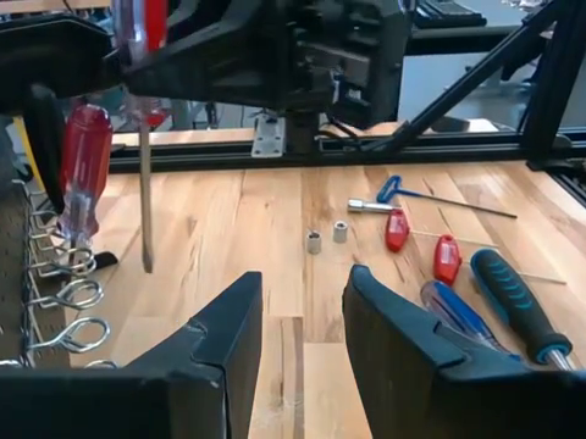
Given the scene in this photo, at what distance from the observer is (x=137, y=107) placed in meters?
0.19

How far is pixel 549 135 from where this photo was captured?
24.10 inches

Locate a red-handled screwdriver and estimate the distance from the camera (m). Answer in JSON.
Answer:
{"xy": [84, 159], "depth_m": 0.247}

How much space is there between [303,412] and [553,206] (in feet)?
1.42

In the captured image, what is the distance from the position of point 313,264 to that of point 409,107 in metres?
0.82

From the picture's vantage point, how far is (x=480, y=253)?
40.9cm

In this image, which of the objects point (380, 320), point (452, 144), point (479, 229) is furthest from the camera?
point (452, 144)

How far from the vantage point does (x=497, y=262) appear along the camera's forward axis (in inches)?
15.45

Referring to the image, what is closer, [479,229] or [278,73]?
[278,73]

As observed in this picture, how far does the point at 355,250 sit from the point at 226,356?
1.356 feet

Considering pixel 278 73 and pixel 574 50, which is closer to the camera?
pixel 278 73

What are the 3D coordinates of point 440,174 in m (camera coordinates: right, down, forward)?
(0.221, -0.067, 0.612)

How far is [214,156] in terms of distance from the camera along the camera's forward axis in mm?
658

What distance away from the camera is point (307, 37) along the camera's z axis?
0.19 m

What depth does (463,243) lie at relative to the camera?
47.1 cm

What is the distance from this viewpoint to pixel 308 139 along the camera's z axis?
2.103ft

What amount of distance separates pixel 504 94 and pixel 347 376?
11.462 feet

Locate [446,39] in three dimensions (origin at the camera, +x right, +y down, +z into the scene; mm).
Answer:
(384, -454, 1020)
